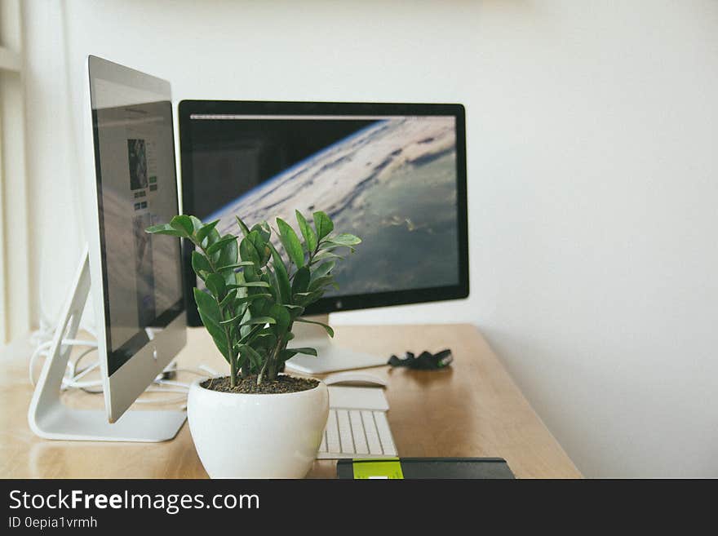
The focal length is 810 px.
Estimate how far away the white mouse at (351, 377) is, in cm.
138.8
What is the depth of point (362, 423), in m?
1.142
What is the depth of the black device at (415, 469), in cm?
93.3
